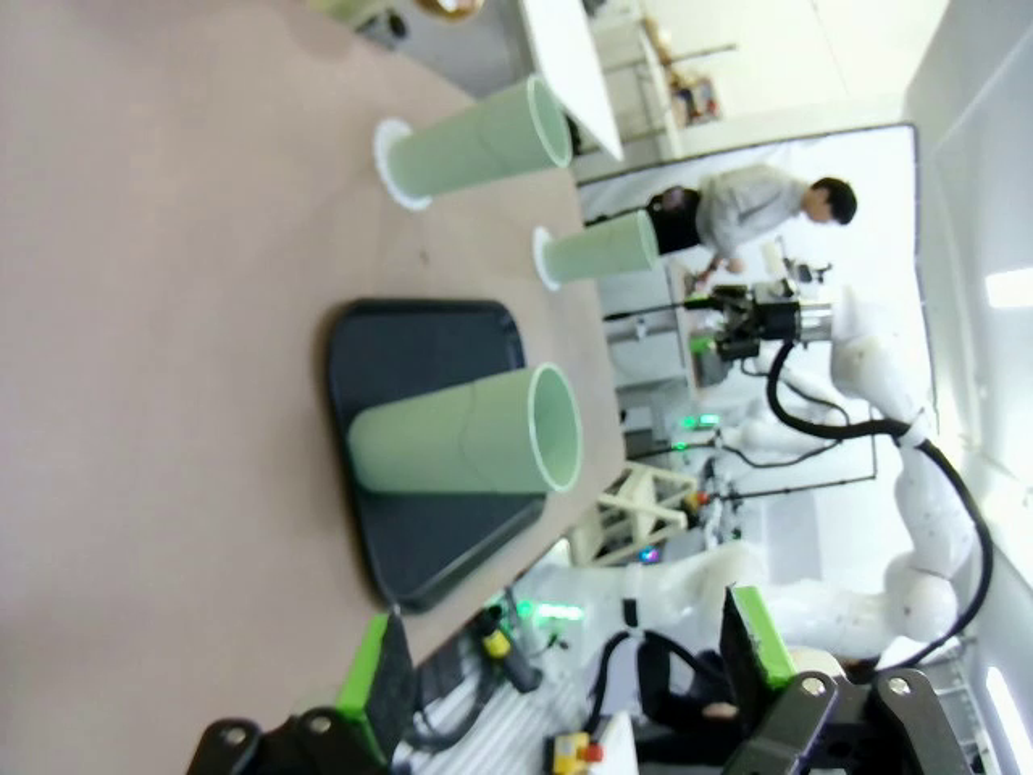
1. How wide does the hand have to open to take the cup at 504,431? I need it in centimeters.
7.2 centimeters
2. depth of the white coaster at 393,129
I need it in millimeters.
541 millimeters
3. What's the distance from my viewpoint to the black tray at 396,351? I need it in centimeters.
50.7 centimeters
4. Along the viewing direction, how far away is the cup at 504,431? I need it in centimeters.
36.3 centimeters
